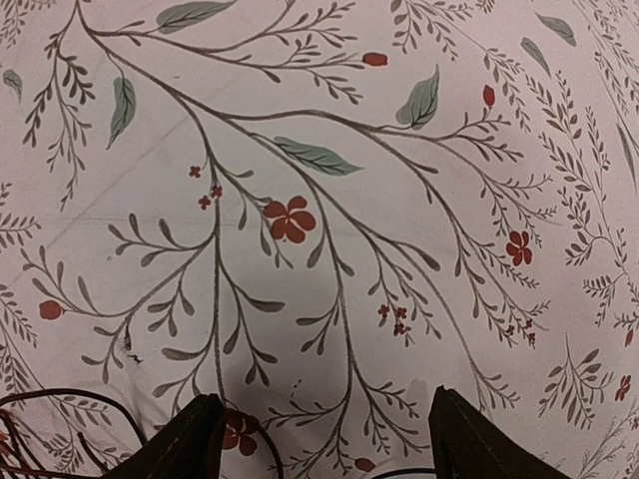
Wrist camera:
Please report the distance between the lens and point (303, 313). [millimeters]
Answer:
107 mm
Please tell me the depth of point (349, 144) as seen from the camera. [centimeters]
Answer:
11.2 cm
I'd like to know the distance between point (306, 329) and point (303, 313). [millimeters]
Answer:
5 mm
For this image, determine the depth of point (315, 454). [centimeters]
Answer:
10.5 cm
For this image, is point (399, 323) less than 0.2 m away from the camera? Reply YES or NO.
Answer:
YES
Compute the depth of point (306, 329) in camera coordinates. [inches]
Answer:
4.2 in
